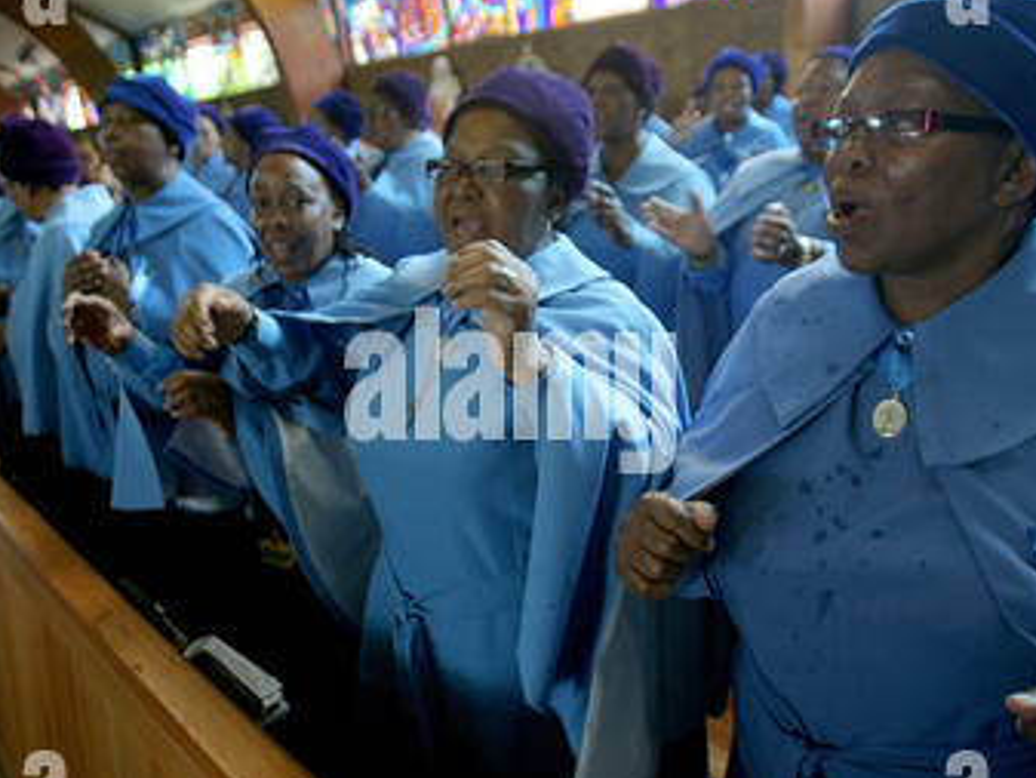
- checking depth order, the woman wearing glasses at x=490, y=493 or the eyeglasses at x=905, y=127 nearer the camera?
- the eyeglasses
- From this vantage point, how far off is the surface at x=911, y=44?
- 65.6 cm
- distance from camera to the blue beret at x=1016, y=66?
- 63.1 cm
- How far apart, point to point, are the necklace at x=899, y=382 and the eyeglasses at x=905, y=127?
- 21.2 cm
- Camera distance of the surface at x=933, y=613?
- 64.1 cm
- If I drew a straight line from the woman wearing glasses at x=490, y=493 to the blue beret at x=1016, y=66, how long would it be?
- 60.9 cm
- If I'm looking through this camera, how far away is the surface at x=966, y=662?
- 63.7 cm
